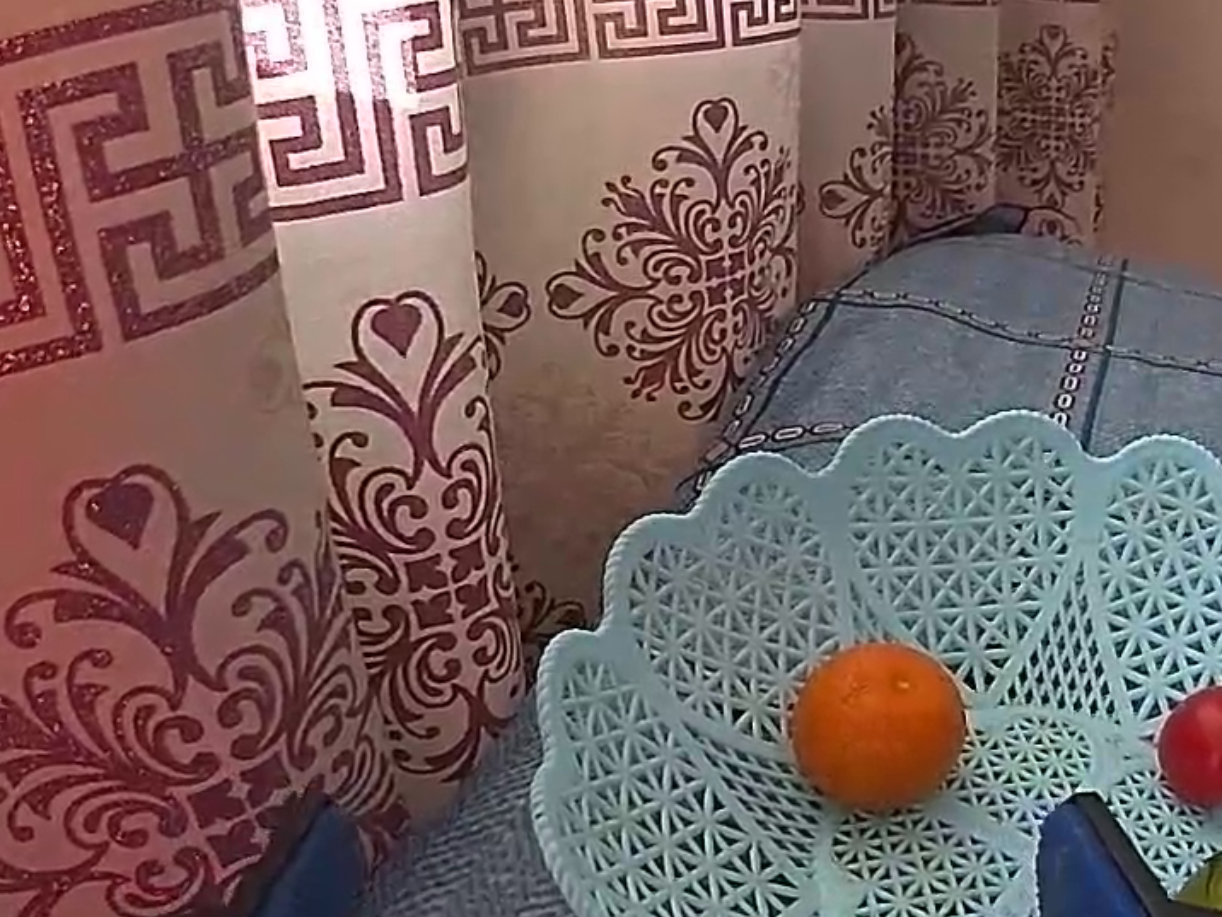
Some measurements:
(1) Which direction, left or right in the image, do you nudge the orange seen at (878, 724) to move it farther from the red tomato seen at (1219, 740)?
Options: left | right
Solution: left
(2) Which direction, left or right as seen in the image, should the orange seen at (878, 724) be nudged to get it closer to the red tomato seen at (1219, 740)?
Options: left | right
Solution: right
